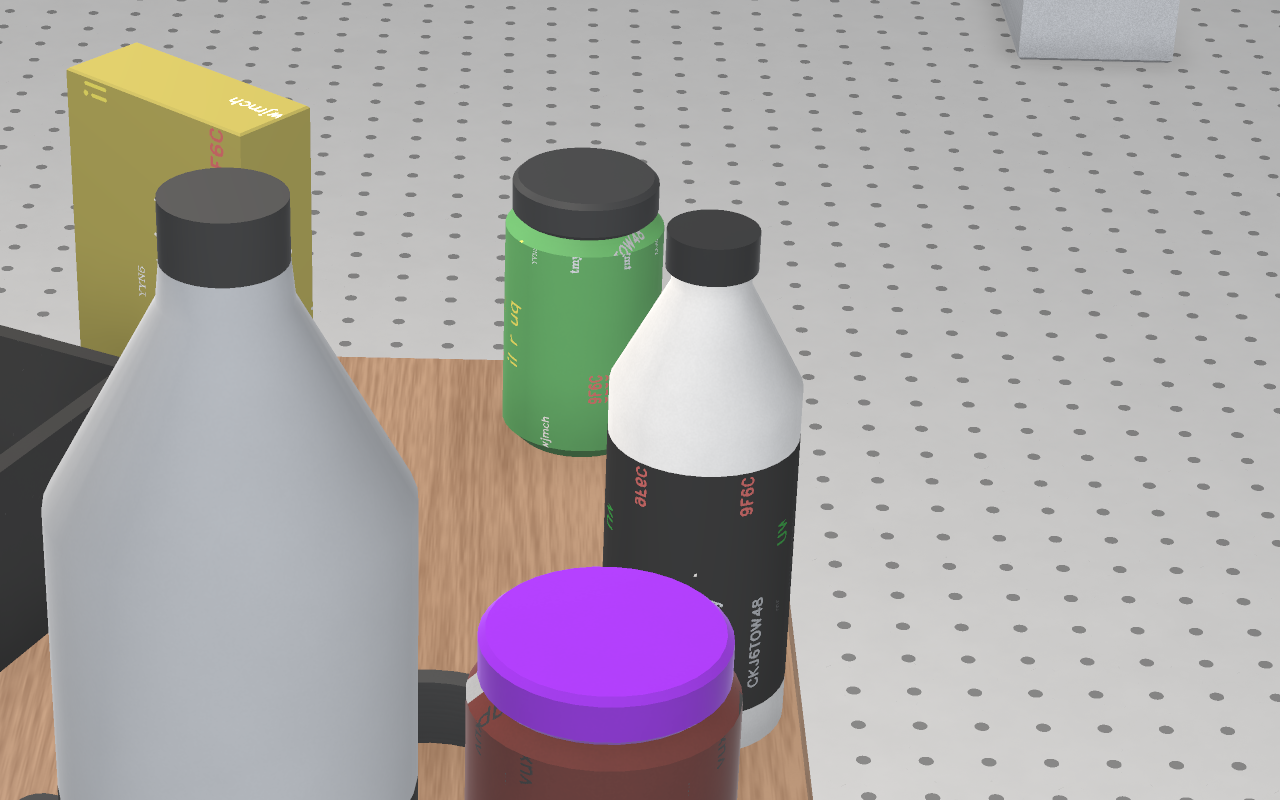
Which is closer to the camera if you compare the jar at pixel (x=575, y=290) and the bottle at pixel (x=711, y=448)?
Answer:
the bottle
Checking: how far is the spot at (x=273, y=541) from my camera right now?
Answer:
approx. 0.73 meters
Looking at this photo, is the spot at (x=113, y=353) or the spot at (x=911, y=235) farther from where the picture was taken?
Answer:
the spot at (x=911, y=235)
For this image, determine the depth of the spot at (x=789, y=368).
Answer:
approx. 1.05 meters
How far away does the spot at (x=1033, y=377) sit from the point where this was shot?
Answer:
approx. 3.05 meters
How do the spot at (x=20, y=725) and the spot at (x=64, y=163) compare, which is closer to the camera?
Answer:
the spot at (x=20, y=725)
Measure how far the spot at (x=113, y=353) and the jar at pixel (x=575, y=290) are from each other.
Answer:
approx. 0.17 meters
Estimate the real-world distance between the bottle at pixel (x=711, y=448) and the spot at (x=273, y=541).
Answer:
approx. 0.32 meters
